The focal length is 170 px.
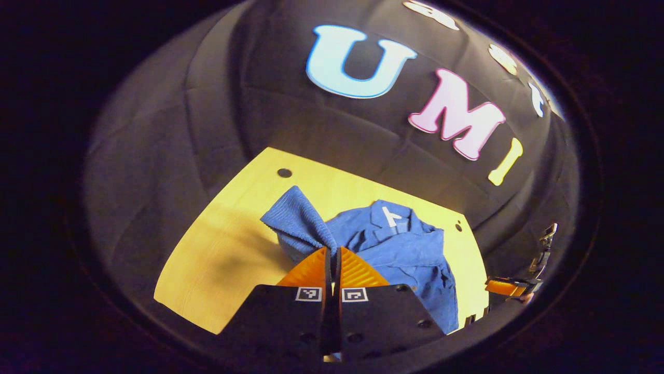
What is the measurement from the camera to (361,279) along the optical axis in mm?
89

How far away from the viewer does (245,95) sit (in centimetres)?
47.4

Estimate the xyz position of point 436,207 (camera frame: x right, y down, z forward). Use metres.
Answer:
(0.526, 0.098, 0.716)

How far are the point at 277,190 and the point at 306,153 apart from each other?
9.62 inches

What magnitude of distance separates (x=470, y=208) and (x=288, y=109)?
42.71 inches

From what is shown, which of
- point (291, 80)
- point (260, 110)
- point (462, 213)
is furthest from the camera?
point (462, 213)

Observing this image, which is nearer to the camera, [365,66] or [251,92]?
[365,66]

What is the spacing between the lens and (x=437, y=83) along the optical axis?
355 millimetres

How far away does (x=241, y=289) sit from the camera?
244 mm

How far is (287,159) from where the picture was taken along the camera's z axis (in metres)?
0.644

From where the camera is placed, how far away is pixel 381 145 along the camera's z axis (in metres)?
0.581

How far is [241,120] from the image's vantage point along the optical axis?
566 mm

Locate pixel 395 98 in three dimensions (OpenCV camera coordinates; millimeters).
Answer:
(207, -342, 442)

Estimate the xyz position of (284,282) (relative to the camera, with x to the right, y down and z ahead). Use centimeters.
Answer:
(-3.0, 6.6, 8.7)

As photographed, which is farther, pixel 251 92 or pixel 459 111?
pixel 251 92

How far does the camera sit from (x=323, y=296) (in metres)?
0.068

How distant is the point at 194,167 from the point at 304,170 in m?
0.553

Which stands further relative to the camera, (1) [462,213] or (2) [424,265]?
(1) [462,213]

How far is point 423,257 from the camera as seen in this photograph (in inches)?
16.70

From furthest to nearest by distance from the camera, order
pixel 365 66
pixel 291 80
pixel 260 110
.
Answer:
pixel 260 110, pixel 291 80, pixel 365 66

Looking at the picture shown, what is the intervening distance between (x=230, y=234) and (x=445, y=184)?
843 millimetres

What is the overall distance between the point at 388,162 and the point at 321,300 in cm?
63.7

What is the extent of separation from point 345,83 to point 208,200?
936 millimetres
